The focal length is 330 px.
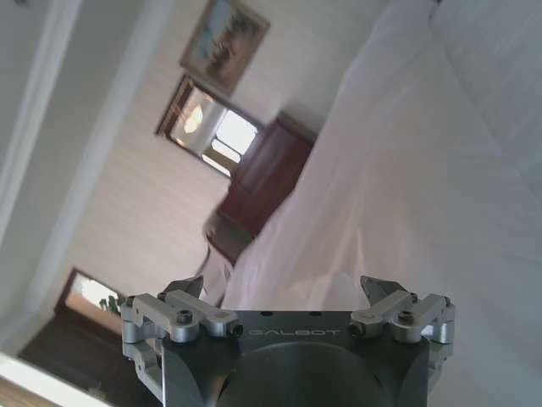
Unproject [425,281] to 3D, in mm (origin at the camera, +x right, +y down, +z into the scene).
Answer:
(140, 67, 293)

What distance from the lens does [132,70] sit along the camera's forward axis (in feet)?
10.806

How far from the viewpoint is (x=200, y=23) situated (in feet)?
10.144

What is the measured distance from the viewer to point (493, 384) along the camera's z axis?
0.725 feet

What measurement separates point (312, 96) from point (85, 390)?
4.378 m

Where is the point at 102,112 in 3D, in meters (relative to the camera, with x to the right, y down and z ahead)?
(-1.713, -0.969, 3.411)

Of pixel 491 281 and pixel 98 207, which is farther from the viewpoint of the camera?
pixel 98 207

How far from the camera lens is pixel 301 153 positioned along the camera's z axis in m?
3.017

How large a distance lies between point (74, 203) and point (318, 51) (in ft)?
10.572

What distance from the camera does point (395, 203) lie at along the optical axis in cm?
38.0

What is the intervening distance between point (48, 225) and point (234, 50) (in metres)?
2.901

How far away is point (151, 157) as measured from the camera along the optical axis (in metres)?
3.645

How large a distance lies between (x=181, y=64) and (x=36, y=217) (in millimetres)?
2202

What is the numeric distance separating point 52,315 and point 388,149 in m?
5.373

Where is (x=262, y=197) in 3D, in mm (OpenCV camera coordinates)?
(-45, -86, 3225)

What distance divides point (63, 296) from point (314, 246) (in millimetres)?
5093

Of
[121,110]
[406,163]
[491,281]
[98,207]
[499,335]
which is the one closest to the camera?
[499,335]

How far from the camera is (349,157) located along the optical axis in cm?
57.1

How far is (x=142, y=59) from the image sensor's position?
326.0 centimetres

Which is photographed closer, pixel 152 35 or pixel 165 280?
pixel 152 35

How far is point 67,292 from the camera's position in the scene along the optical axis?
449.0cm

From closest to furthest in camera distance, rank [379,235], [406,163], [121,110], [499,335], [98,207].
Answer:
[499,335] → [379,235] → [406,163] → [121,110] → [98,207]

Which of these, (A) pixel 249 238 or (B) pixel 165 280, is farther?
(B) pixel 165 280
